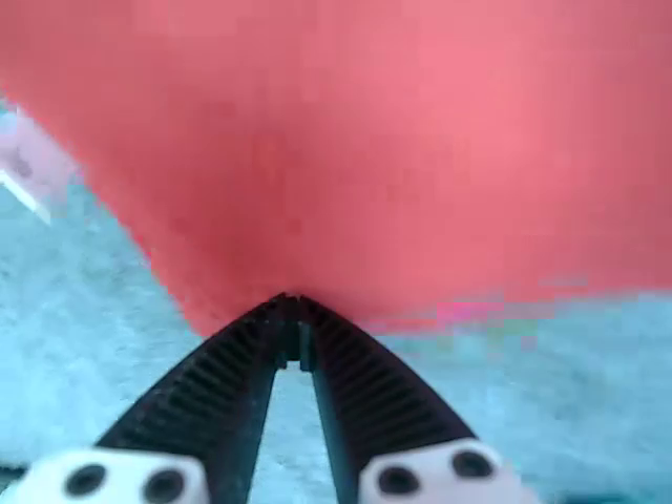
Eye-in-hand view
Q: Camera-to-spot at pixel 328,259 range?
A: The spot at pixel 328,259 has a depth from the camera of 12.8 cm.
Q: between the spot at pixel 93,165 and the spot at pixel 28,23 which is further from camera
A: For the spot at pixel 93,165 versus the spot at pixel 28,23, the deeper object is the spot at pixel 93,165.
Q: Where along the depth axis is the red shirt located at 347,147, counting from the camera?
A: The camera is separated from the red shirt located at 347,147 by 11.1 cm.
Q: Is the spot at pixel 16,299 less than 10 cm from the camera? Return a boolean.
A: False
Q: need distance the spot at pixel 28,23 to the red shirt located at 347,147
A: Measured in 3D, the distance from the spot at pixel 28,23 to the red shirt located at 347,147 is 7.2 cm.
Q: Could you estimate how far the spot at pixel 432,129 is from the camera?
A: The estimated depth of the spot at pixel 432,129 from the camera is 10.7 cm.
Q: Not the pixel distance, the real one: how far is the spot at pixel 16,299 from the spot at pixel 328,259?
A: Measured point to point, the spot at pixel 16,299 and the spot at pixel 328,259 are 10.4 cm apart.
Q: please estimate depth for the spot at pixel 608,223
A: Along the camera's viewing axis, the spot at pixel 608,223 is 11.3 cm out.
